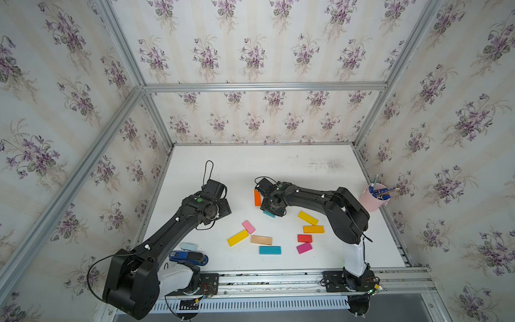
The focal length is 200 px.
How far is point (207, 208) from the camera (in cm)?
58.6
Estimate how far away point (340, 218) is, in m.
0.502
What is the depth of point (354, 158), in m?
1.171
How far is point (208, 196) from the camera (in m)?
0.650
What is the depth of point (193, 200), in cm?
59.3
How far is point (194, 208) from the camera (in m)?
0.568
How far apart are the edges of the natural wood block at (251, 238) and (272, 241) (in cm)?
9.4
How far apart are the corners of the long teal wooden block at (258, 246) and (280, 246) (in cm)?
9.3
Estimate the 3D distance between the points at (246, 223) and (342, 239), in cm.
46.6
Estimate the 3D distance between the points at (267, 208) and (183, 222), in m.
0.410
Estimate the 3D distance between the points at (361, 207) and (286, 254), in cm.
42.0
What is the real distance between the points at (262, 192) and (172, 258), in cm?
45.0
